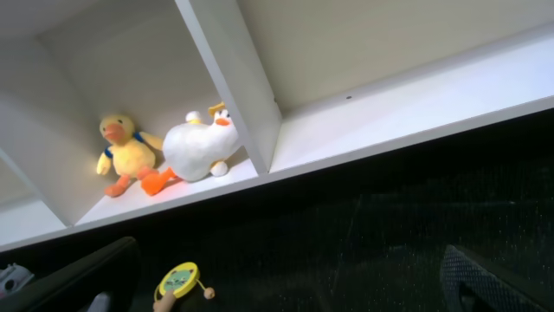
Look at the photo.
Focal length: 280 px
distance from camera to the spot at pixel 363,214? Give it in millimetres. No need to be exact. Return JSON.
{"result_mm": 339}
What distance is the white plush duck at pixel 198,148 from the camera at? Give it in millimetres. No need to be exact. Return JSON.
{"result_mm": 349}
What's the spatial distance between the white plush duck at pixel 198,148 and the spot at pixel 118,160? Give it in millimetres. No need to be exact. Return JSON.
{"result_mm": 187}
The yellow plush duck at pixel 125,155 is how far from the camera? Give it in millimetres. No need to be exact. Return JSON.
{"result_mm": 449}
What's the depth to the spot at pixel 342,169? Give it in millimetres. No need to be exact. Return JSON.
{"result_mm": 433}
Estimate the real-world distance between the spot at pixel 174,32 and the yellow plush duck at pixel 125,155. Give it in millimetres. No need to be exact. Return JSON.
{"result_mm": 204}
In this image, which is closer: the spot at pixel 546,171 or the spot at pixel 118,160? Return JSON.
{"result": "spot at pixel 546,171"}
